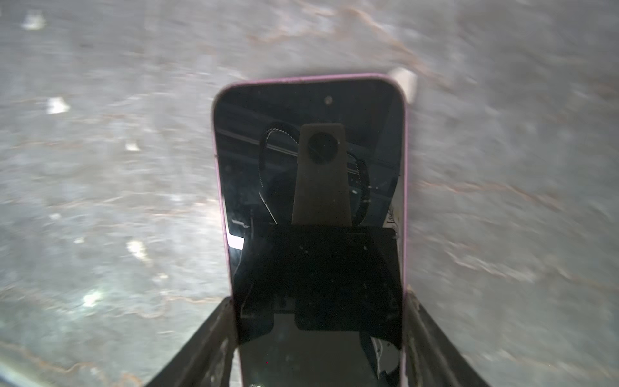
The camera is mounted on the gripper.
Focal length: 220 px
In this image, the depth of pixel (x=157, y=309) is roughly 12.6 cm.
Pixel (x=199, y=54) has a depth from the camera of 10.5 cm.
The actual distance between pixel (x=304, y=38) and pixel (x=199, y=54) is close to 5.2 cm.
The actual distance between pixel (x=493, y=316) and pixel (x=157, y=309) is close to 17.3 cm.
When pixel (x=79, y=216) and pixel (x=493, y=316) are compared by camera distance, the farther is pixel (x=79, y=216).
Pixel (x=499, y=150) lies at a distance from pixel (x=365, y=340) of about 9.1 cm.
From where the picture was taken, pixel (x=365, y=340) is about 8.8 cm away.
